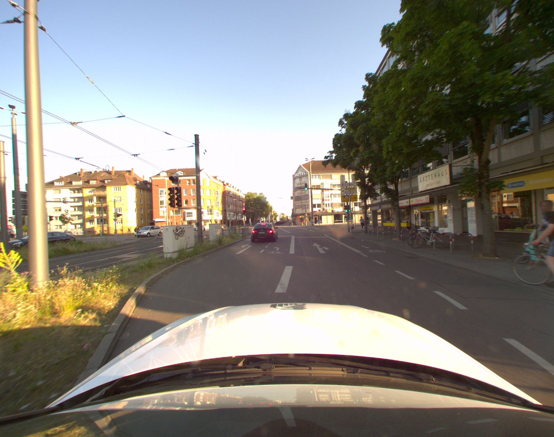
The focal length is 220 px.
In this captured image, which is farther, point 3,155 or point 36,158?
point 3,155

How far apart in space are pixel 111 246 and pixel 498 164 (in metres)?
26.0

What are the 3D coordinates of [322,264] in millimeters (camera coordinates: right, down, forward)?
(1646, 1650, 7855)

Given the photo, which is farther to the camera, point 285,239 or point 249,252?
point 285,239

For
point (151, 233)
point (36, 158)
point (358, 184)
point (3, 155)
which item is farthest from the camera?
point (151, 233)

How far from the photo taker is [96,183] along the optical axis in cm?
7252

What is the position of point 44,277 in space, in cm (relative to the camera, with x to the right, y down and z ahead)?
(-490, 123, 485)

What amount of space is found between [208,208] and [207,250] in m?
63.8

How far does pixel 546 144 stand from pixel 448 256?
7129 millimetres

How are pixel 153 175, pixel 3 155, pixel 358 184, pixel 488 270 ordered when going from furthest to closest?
pixel 153 175 → pixel 358 184 → pixel 3 155 → pixel 488 270

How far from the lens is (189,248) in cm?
983

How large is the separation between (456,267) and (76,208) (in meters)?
95.8

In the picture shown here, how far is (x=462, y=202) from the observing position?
15.2 meters

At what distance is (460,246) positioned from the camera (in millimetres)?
10449

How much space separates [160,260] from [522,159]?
17.3m

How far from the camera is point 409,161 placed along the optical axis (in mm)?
10051

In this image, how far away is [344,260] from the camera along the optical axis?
8686mm

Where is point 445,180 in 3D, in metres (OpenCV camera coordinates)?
(10.51, -2.33, 13.27)

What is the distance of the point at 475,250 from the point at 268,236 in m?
11.5

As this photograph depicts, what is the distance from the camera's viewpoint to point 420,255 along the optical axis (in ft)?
29.1

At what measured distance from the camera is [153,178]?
6949 cm

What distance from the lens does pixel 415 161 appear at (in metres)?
9.86

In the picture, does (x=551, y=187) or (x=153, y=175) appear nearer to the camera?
(x=551, y=187)
